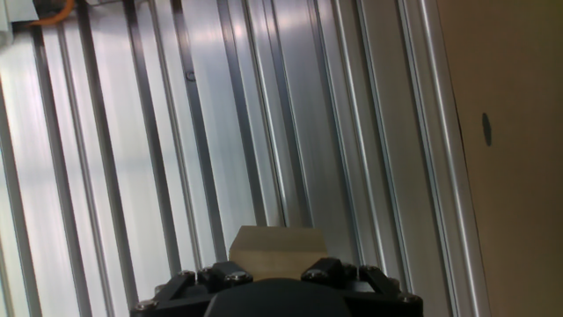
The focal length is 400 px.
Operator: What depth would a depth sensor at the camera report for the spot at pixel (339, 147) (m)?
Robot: 0.357
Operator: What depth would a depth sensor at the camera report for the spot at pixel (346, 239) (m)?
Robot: 0.356
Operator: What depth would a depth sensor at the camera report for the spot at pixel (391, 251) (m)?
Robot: 0.360
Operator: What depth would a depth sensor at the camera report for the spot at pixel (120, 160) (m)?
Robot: 0.341
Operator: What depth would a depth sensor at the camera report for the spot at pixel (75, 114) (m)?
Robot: 0.338
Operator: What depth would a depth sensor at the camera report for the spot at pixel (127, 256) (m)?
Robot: 0.340
